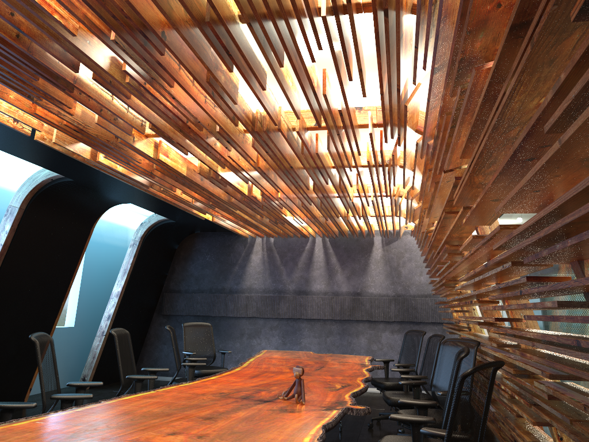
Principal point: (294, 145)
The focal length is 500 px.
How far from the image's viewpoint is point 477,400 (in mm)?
2504

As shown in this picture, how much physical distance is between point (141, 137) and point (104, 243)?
6.53 metres

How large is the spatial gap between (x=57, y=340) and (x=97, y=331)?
1.25 m

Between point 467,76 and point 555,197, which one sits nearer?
point 555,197

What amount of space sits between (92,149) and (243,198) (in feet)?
7.82

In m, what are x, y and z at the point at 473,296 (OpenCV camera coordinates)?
(1.60, 1.35, 4.50)

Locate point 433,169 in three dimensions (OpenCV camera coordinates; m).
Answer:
(1.20, 0.21, 4.35)

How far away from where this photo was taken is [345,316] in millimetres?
10119

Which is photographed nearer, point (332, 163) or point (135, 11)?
point (135, 11)

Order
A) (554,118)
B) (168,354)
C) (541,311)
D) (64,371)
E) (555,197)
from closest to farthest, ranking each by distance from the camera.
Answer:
(554,118)
(555,197)
(541,311)
(64,371)
(168,354)

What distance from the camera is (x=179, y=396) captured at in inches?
148

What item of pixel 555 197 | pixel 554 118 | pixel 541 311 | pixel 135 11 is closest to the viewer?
pixel 554 118

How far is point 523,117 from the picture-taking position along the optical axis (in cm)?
208

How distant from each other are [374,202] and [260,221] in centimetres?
241

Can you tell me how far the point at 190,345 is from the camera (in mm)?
7911

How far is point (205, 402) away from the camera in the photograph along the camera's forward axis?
3.54 m

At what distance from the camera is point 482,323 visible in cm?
454

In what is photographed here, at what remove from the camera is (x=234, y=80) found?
12.3 feet

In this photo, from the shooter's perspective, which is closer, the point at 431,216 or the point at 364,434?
the point at 431,216

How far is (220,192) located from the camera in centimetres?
700

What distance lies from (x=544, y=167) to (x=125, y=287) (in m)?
9.23

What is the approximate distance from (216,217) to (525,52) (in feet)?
24.4

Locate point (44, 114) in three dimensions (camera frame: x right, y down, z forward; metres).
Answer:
(-2.06, -0.26, 4.16)
